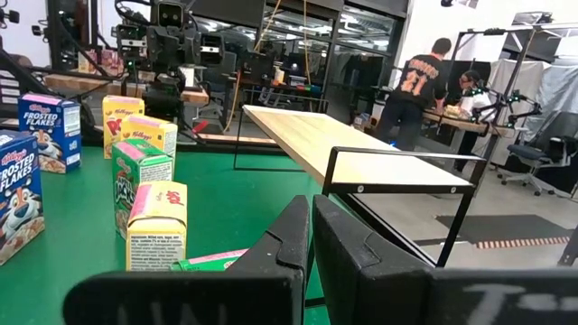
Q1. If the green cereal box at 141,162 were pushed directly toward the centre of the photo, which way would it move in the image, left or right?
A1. right

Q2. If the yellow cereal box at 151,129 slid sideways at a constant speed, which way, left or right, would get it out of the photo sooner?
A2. left

